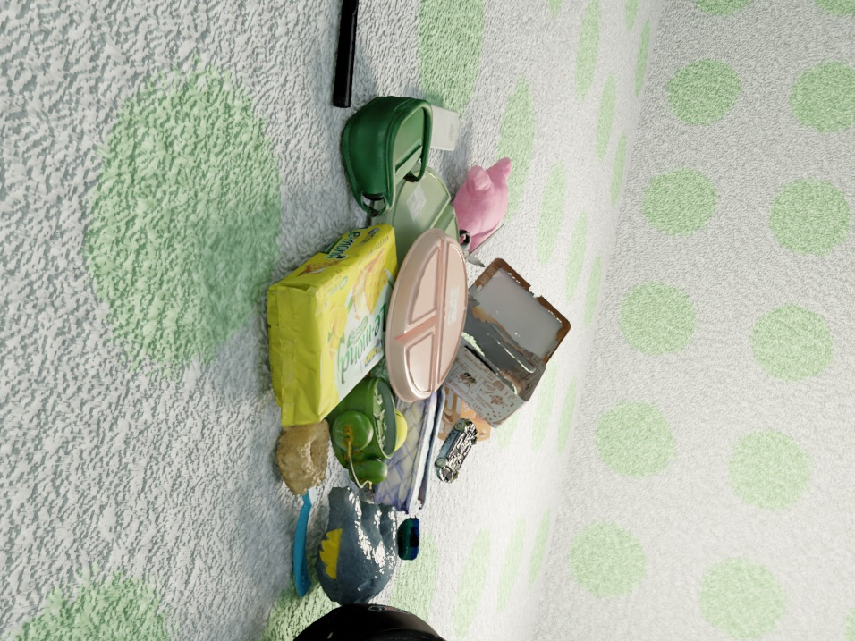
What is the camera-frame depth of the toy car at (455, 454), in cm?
125.7
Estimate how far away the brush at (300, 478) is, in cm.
96.3
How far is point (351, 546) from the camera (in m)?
1.015
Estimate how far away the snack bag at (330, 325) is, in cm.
91.3
